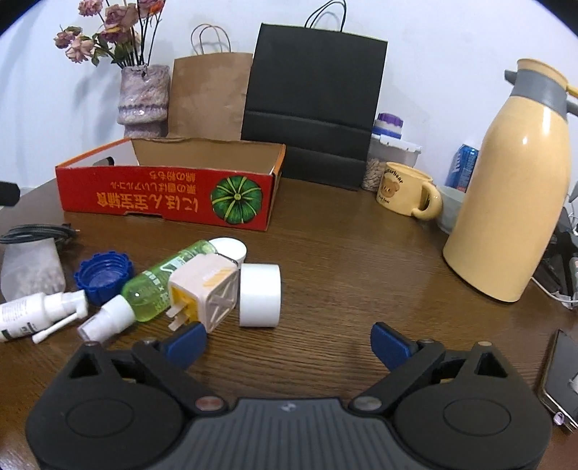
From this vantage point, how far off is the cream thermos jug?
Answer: 22 centimeters
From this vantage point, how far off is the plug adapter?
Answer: 16 centimeters
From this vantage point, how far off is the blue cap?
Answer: 19 centimeters
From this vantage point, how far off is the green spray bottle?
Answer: 17 centimeters
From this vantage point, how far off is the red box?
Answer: 29 centimeters
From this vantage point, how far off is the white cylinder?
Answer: 17 centimeters
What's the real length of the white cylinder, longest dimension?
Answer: 4 centimeters
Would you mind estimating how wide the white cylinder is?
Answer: 3 centimeters
